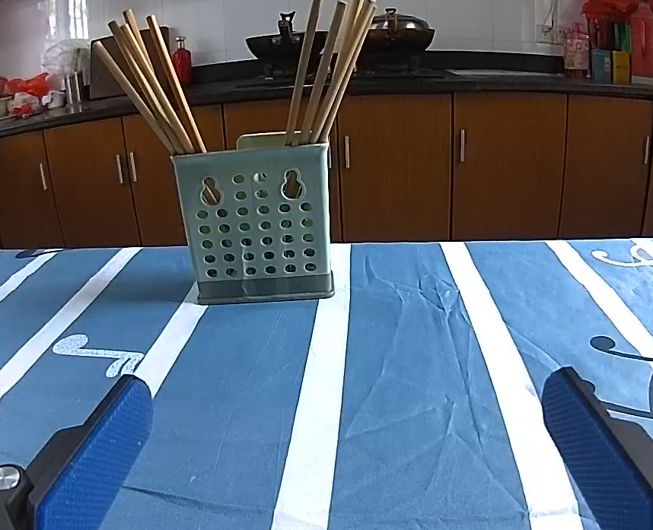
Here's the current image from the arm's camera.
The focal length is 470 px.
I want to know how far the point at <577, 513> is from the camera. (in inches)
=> 7.7 inches
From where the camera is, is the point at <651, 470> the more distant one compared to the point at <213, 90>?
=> No
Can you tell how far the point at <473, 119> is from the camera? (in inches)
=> 56.1 inches
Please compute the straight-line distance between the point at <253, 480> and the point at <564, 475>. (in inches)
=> 6.8 inches
